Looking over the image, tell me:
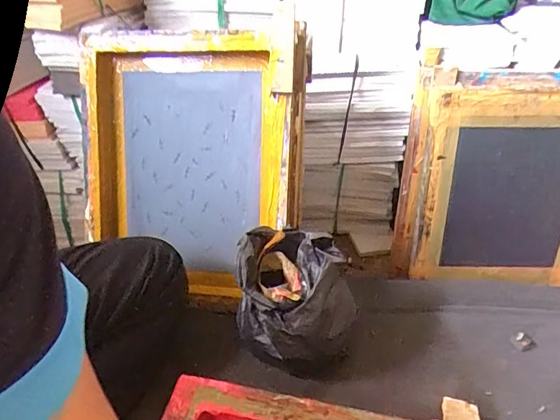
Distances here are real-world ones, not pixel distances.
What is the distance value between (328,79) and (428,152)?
25.3 centimetres

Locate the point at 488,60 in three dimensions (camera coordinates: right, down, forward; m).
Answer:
(0.381, -0.273, 0.821)

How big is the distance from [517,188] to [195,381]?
0.740 metres

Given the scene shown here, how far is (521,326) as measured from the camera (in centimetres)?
71.5

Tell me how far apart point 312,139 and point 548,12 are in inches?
20.03

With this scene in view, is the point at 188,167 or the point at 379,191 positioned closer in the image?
the point at 188,167

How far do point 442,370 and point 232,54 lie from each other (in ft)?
1.845

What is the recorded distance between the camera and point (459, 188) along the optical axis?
0.966m

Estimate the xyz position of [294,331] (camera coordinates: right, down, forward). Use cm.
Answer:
(1.9, 15.7, 58.0)

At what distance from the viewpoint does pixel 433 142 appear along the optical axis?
0.856 meters

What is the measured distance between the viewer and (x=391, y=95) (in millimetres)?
961

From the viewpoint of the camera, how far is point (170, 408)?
575mm

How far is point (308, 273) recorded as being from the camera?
0.600 meters

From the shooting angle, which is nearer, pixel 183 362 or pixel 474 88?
pixel 183 362

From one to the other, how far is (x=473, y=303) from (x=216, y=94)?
563mm

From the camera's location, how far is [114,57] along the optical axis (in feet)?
2.344

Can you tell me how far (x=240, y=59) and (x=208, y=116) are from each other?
0.343 ft

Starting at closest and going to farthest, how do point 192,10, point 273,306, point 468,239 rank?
1. point 273,306
2. point 192,10
3. point 468,239

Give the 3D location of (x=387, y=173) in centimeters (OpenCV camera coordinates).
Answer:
(25.4, -8.6, 105.8)

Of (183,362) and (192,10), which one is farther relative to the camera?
(192,10)

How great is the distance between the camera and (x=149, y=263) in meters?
0.671

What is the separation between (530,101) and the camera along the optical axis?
2.625ft

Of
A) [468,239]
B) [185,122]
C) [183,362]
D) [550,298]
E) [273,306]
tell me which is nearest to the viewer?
[273,306]
